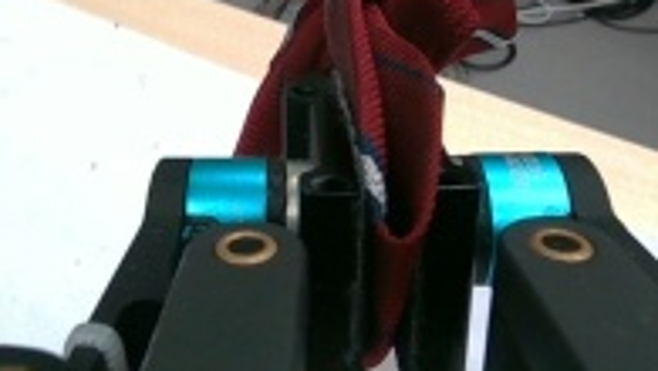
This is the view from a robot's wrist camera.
* **distance between the knotted necktie at (409, 5) and pixel (467, 207) (cm):** 3
* **estimated depth of the knotted necktie at (409, 5) (cm):** 9
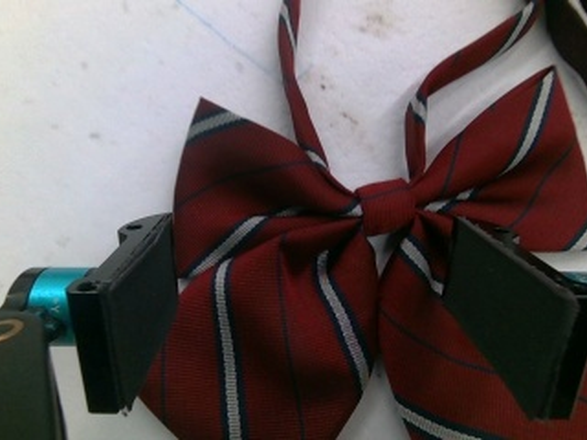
* **distance between pixel (241, 413) and pixel (320, 68) (cm):** 12
* **estimated depth of pixel (351, 63) (cm):** 15
